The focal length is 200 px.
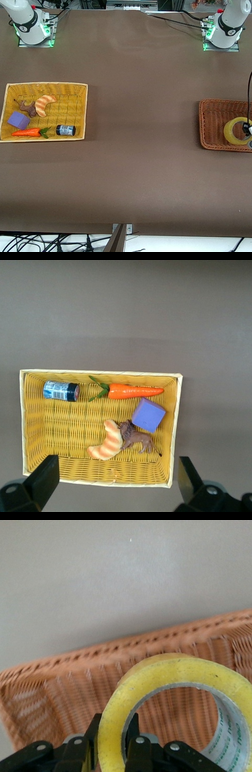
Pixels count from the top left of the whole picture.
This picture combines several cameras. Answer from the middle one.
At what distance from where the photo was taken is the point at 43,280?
530 millimetres

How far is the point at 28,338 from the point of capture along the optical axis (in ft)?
1.809

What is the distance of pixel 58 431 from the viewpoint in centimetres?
57.4

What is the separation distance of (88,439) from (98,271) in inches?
17.54

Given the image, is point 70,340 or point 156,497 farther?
point 156,497

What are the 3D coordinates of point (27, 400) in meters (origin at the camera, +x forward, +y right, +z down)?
(0.518, -0.247, 0.036)

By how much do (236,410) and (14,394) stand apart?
23.98 inches

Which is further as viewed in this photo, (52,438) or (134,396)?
(52,438)

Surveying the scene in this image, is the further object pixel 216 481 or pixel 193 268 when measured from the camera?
pixel 216 481

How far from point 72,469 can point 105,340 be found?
359mm

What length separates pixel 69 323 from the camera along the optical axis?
53.9 centimetres

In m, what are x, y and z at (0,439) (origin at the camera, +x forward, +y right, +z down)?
(0.591, -0.358, 0.153)

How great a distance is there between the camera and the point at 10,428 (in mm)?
585

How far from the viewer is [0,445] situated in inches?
23.36

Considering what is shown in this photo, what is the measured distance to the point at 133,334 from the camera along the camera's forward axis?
0.530 m

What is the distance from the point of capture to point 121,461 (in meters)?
0.565

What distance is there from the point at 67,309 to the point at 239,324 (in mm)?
445
